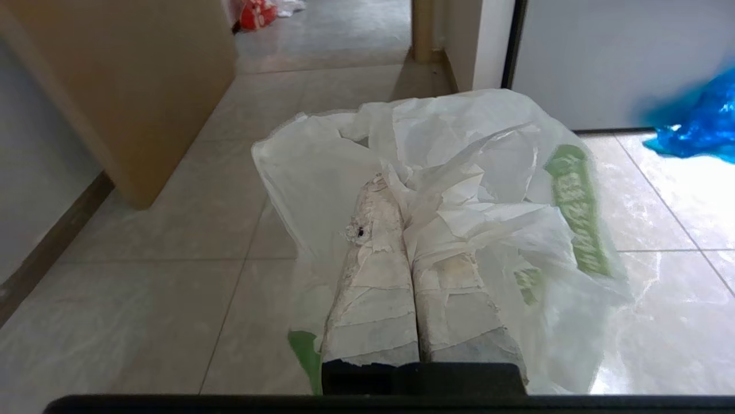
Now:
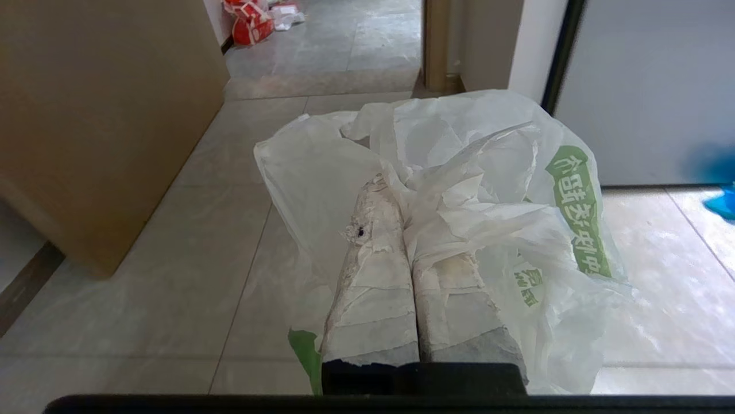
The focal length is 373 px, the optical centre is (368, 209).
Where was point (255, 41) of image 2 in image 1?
[260, 26]
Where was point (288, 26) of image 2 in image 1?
[290, 13]
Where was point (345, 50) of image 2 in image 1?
[342, 32]
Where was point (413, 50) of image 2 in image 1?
[403, 31]
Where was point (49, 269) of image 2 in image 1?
[96, 203]
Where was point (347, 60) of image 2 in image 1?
[345, 40]
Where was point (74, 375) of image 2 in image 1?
[128, 273]
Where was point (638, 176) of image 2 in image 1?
[590, 121]
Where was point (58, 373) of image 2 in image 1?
[114, 272]
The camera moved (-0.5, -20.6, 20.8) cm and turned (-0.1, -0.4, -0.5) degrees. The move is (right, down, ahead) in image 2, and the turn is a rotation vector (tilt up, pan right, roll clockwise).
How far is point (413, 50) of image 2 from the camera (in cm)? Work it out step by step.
Same point in image 1: (403, 31)
Lens distortion: small
Corrected for the turn = (403, 31) rotated by (0.1, 0.4, 0.5) degrees = (407, 30)
Disparity in y = 30 - 50 = -20 px
Pixels from centre = 30 - 209 = -179 px
Depth = (focal length × move down - pixels from centre × move ahead) / disparity = (373 × (-20.6) - (-179) × 20.8) / (-20) = (-7683.8 - (-3723.2)) / (-20) = -3960.6 / (-20) = 198.0 cm
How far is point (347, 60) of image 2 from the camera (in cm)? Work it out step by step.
Same point in image 1: (345, 40)
Lens distortion: small
Corrected for the turn = (345, 40) rotated by (0.1, 0.4, 0.5) degrees = (349, 39)
Disparity in y = 39 - 60 = -21 px
Pixels from centre = 39 - 209 = -170 px
Depth = (focal length × move down - pixels from centre × move ahead) / disparity = (373 × (-20.6) - (-170) × 20.8) / (-21) = (-7683.8 - (-3536)) / (-21) = -4147.8 / (-21) = 197.5 cm
